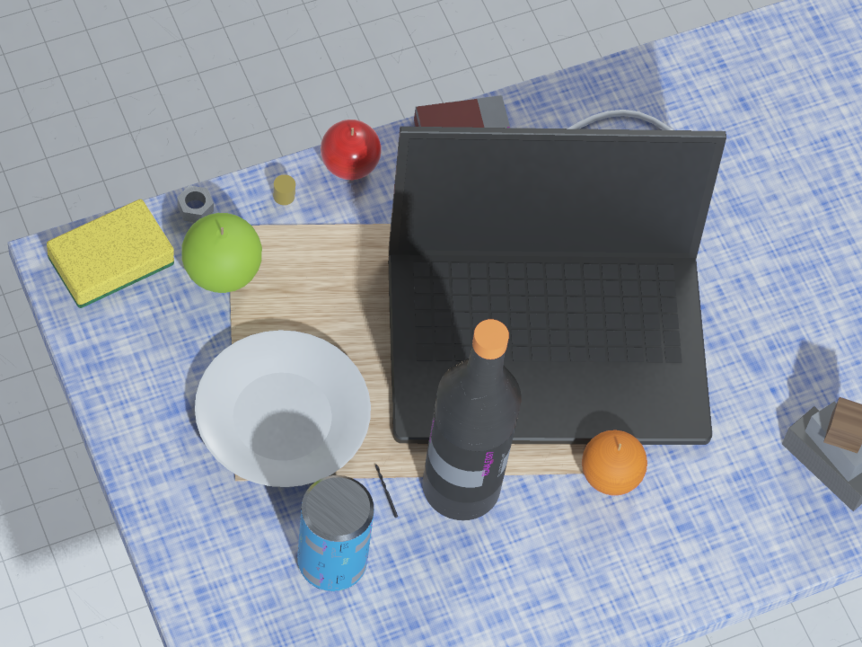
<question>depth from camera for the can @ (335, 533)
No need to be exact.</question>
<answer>2.4 m</answer>
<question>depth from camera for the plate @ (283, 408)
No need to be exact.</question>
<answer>2.6 m</answer>
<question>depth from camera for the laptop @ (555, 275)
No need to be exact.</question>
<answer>2.7 m</answer>
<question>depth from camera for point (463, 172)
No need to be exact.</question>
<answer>2.5 m</answer>
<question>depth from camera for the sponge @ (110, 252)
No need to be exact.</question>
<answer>2.6 m</answer>
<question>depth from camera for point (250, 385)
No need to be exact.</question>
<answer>2.6 m</answer>
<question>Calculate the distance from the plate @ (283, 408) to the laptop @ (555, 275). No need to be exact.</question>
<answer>0.3 m</answer>
